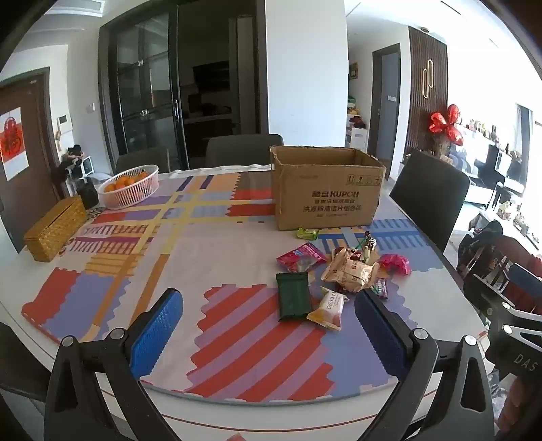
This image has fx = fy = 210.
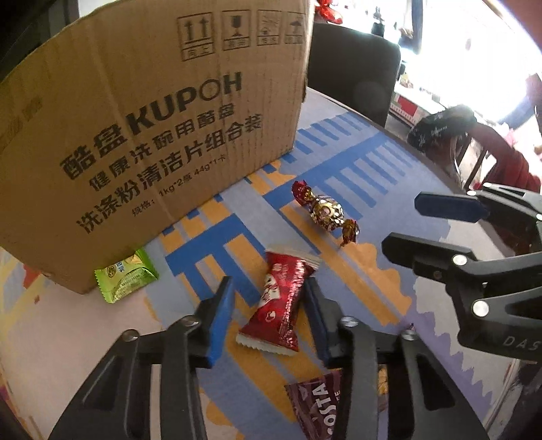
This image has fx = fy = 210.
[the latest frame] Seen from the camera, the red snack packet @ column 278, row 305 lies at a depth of 10.3cm.
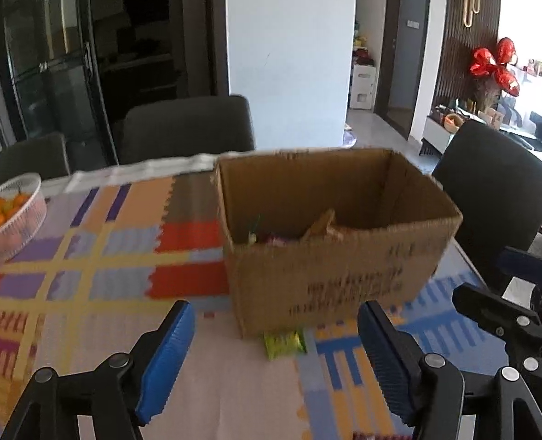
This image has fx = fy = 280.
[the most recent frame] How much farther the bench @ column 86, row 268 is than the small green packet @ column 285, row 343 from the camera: 9.3cm.
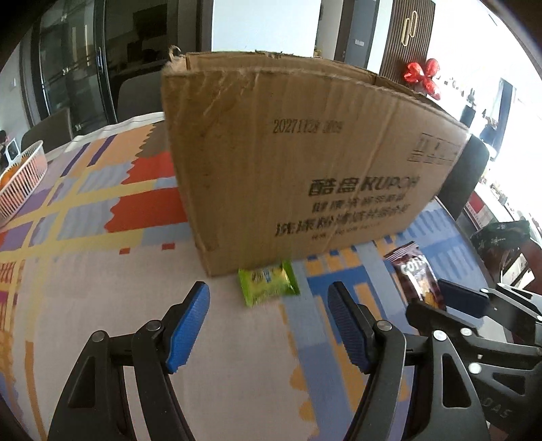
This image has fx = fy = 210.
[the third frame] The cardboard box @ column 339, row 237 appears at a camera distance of 21.3cm.
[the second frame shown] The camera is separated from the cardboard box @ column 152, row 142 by 8.7cm.
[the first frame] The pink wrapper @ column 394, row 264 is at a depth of 32.7cm.
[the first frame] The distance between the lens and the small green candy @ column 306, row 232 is 42.6cm.
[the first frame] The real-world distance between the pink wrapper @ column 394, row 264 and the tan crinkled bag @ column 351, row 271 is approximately 11.1cm.
